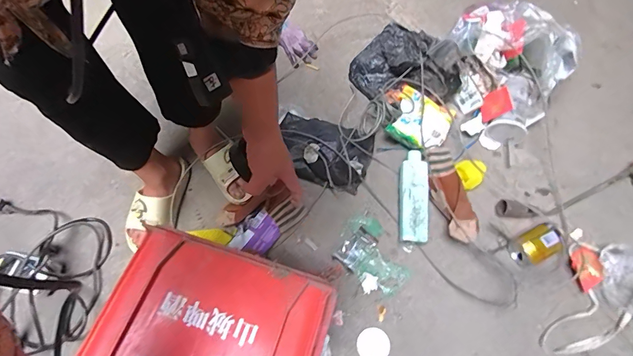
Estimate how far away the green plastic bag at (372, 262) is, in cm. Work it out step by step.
Edges: (348, 222), (403, 284)
True span ≈ 17.9 cm
Span in the image = √((403 − 348)² + (284 − 222)²) = 83 px
Focal length ≈ 360 px
Distance from the camera = focal length × true span ÷ span in the image = 360 × 17.9 ÷ 83 = 77.6 cm
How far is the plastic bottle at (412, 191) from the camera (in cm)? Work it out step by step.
Edges: (414, 149), (414, 243)
True span ≈ 21.3 cm
Span in the image = 243 − 149 = 94 px
Distance from the camera = focal length × true span ÷ span in the image = 360 × 21.3 ÷ 94 = 81.6 cm
